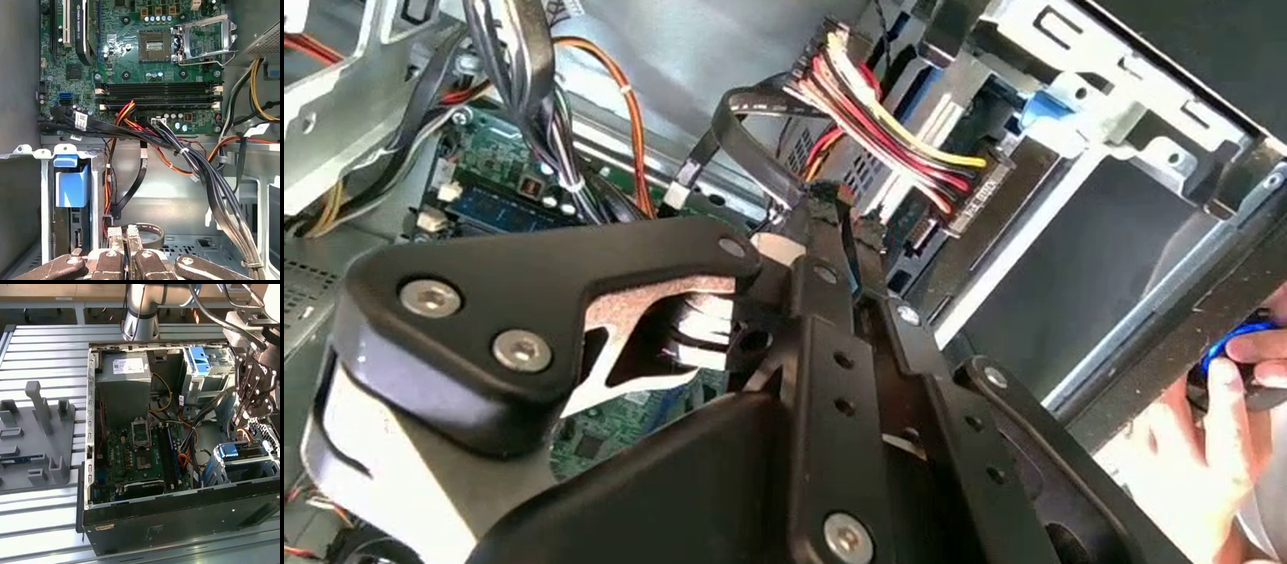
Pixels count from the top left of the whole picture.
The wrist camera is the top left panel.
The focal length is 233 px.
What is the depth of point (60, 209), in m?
0.182
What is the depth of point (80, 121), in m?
0.243
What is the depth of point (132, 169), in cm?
33.0
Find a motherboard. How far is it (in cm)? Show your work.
Position in the image: (157, 58)
Opposite edges: (40, 67), (221, 67)
Span in the image = 221 - 40 = 181 px
Real span ~ 24.1 cm
Distance from the camera = focal length * real span / span in the image = 233 * 24.1 / 181 = 31.0 cm
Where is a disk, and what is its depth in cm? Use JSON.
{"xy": [73, 187], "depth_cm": 17.7}
